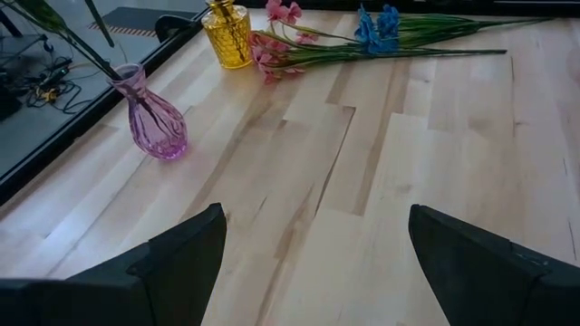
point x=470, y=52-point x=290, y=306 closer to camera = point x=290, y=306
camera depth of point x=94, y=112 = 42.9 cm
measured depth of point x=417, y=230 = 10.1 cm
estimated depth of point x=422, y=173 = 29.9 cm
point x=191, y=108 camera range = 42.3 cm
